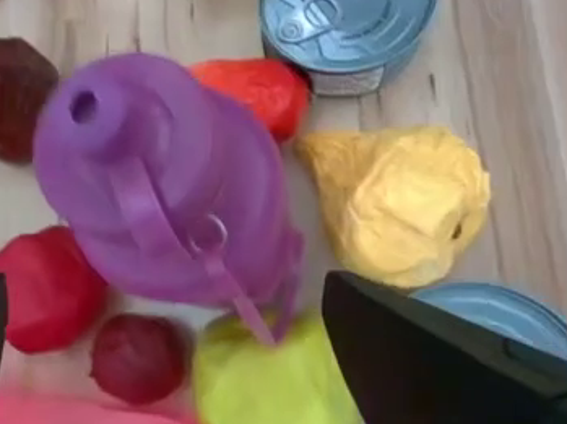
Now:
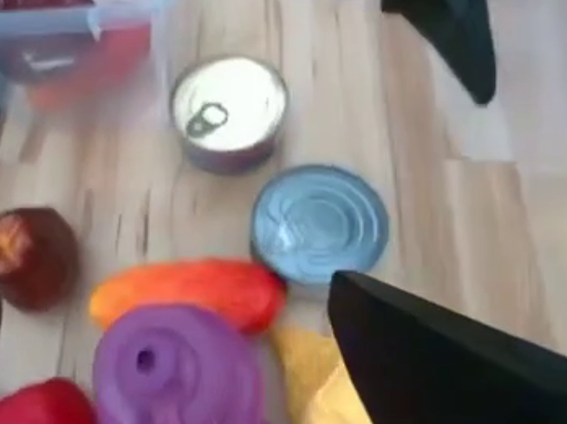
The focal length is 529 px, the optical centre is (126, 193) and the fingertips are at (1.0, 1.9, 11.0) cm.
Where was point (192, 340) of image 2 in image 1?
[166, 96]
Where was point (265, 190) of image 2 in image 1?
out of view
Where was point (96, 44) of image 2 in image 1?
out of view
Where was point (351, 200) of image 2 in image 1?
out of view
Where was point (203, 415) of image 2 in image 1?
[186, 187]
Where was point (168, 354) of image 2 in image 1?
[116, 96]
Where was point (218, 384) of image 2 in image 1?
[202, 147]
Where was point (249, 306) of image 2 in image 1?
[266, 106]
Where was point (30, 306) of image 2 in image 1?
[13, 154]
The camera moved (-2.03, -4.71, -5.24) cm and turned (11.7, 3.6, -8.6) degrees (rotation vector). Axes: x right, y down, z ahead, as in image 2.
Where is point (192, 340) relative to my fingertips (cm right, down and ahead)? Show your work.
Same point in image 1: (166, 96)
Lens distortion: small
With the camera's turn undone = (166, 96) rotated by (-11.7, -3.6, 8.6) degrees = (138, 209)
Disparity in y = 209 - 340 = -131 px
Pixels from centre = 209 - 193 = 16 px
Depth = (focal length * move down - pixels from centre * move ahead) / disparity = (529 * (-4.71) - 16 * (-5.24)) / (-131) = (-2491.59 - (-83.84)) / (-131) = -2407.75 / (-131) = 18.4 cm
Right of the camera = (x - centre x) * depth / focal length = (192 - 126) * 18.4 / 529 = 2.3 cm
Down from the camera = (y - centre y) * depth / focal length = (340 - 193) * 18.4 / 529 = 5.1 cm
Offset = (right, down, depth) - fingertips = (2.3, 5.1, 18.4) - (1.0, 1.9, 11.0) = (1.3, 3.2, 7.4) cm
Between the fingers? no
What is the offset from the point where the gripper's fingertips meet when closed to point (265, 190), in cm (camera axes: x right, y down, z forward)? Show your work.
Same point in image 1: out of view, so can't triangulate
Depth by eye ~ 35.6 cm
Right of the camera = (x - centre x) * depth / focal length = (265 - 126) * 35.6 / 529 = 9.4 cm
Down from the camera = (y - centre y) * depth / focal length = (190 - 193) * 35.6 / 529 = -0.2 cm
Offset = (right, down, depth) - fingertips = (9.4, -0.2, 35.6) - (1.0, 1.9, 11.0) = (8.4, -2.1, 24.6) cm
Between the fingers? no
